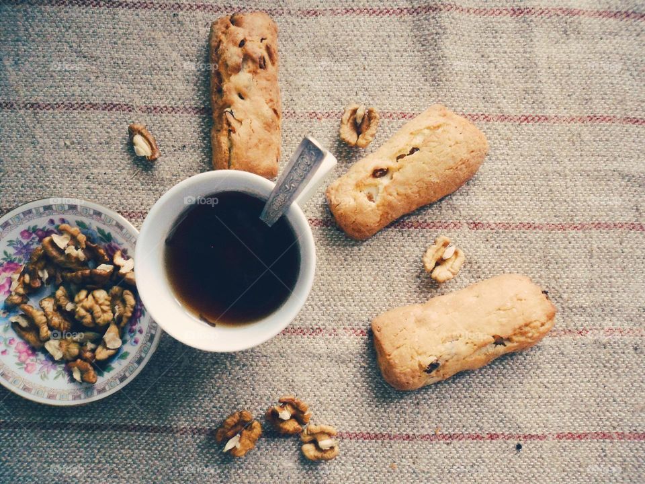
how far away is the pile of walnuts on plate from the camera in this shot
Measure in meters. Answer: about 0.347 m
Hey, which is nearer the camera, the white ceramic cup or the shelled walnut piece at (238, 433)? Answer: the white ceramic cup
Say the depth of the metal spoon. Measure in meters. Answer: about 0.292 m
